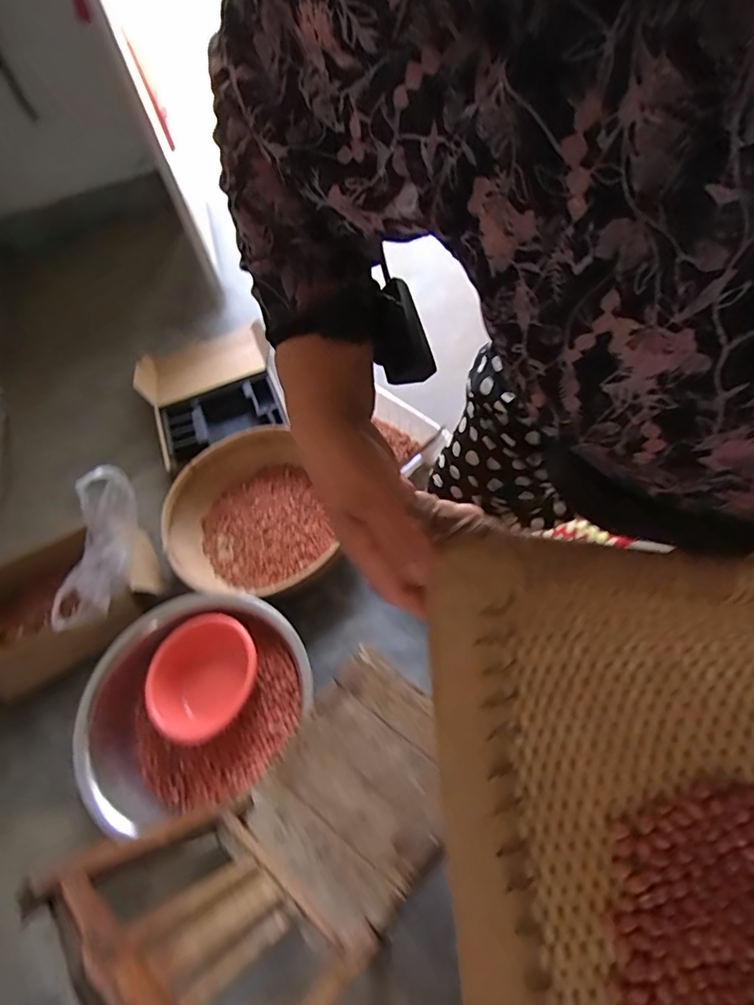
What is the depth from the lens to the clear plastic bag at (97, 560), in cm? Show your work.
Edge pixels: (115, 466), (84, 623)
Real size parallel to the image plane ≈ 35.6 cm
Size in the image = √((115 − 84)² + (623 − 466)²) = 160 px
Focal length ≈ 510 px
Distance = focal length × real size / size in the image = 510 × 35.6 / 160 = 113.5 cm
